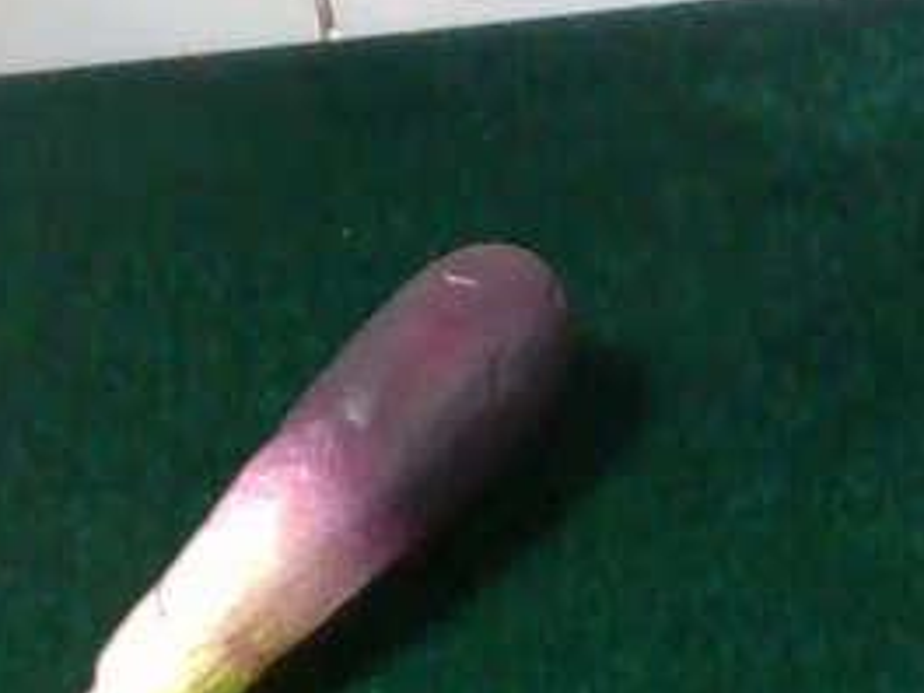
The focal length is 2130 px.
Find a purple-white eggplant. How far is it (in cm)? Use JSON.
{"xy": [316, 505], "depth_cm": 48.0}
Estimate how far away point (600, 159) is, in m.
0.623
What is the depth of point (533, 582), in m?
0.514
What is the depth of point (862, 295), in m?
0.583
